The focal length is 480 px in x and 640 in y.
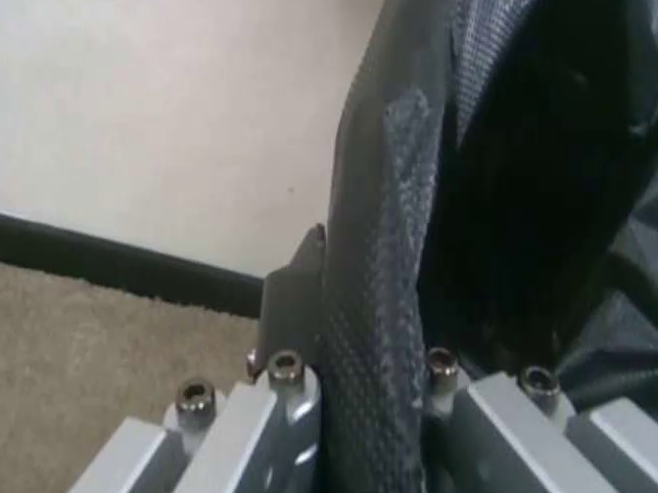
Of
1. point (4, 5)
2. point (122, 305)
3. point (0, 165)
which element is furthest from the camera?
point (122, 305)

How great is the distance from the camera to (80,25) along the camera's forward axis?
0.424 m

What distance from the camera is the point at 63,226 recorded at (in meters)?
0.533

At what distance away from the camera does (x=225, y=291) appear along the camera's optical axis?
2.036ft

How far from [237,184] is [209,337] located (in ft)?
0.530

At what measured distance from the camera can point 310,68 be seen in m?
0.483

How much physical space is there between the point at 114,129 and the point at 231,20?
0.154m

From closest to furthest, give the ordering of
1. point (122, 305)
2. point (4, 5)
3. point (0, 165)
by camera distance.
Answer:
point (4, 5)
point (0, 165)
point (122, 305)

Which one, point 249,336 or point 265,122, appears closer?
point 265,122

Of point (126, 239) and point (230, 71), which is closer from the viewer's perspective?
point (230, 71)

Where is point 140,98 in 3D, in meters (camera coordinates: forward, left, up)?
(0.469, 0.192, 0.113)

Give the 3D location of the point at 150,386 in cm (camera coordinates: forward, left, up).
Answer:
(53.7, 20.4, -12.0)

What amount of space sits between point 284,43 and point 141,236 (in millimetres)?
248

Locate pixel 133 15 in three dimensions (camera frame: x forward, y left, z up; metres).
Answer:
(0.426, 0.182, 0.162)

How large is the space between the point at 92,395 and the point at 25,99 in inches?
9.50

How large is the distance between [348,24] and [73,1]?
0.256 metres

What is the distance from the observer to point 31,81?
0.443 meters

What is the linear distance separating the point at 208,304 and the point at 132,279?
0.099 m

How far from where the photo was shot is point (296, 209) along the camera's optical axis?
578mm

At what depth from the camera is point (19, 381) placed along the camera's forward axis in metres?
0.478

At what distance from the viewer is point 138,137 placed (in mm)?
492

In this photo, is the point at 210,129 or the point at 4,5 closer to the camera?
the point at 4,5

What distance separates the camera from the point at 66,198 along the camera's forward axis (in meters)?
0.516
